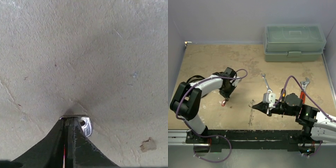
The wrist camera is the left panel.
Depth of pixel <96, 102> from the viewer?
14.2 centimetres
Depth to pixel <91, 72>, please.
12.7 centimetres
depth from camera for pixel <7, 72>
12.8 centimetres
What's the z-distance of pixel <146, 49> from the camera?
11.7 centimetres
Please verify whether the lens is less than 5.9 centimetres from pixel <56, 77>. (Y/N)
N
